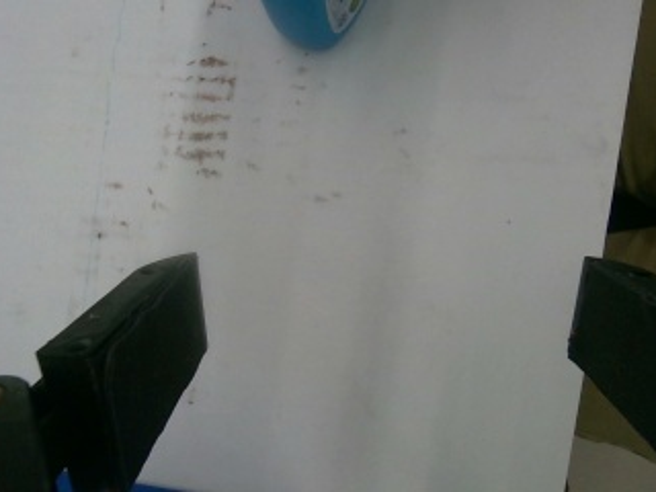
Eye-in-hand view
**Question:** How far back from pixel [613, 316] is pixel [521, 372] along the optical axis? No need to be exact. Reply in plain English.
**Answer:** About 0.17 metres.

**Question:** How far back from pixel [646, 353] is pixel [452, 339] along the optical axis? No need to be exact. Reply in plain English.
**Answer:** About 0.18 metres.

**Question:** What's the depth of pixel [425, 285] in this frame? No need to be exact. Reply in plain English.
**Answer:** Estimated at 0.25 metres.

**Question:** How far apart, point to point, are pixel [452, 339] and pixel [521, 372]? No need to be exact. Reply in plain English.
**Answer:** roughly 0.04 metres

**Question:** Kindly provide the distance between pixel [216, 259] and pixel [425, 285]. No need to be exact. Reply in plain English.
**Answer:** roughly 0.12 metres

